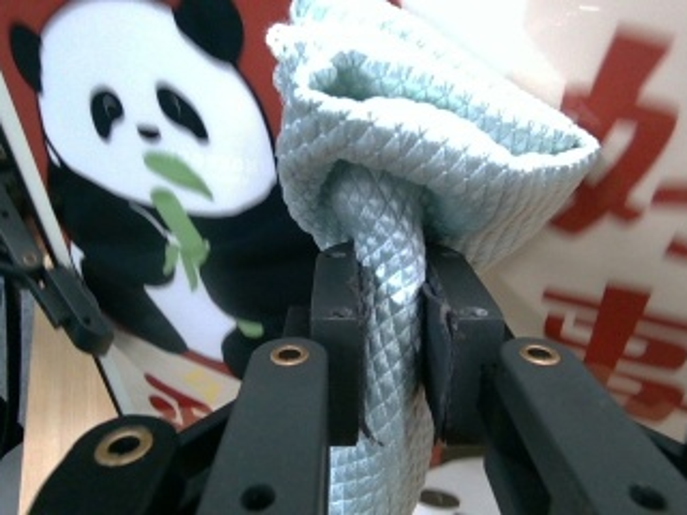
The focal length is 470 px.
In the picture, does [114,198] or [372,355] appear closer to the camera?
[372,355]

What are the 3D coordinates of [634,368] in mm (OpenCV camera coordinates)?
(69, 26, 110)

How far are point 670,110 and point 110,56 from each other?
5.42 inches

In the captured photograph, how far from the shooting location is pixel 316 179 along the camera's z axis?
0.084 meters

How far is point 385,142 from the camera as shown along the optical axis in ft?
0.236

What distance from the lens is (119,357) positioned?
0.724 feet

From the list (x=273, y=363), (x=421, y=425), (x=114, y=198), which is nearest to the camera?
(x=273, y=363)

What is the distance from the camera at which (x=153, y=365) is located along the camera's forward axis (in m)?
0.211

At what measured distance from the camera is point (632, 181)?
9.0cm

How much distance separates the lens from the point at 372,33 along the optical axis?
0.239 feet

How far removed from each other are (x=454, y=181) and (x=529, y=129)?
0.54 inches

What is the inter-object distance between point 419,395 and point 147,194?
0.375ft

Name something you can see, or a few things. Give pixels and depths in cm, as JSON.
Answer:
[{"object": "cloth", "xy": [411, 138], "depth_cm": 7.0}]

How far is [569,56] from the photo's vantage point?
0.279 feet

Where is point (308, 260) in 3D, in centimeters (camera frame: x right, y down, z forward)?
(-1.0, 0.1, 13.7)

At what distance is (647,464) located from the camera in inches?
1.90

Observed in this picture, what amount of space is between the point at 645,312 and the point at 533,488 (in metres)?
0.061

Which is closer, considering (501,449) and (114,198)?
(501,449)
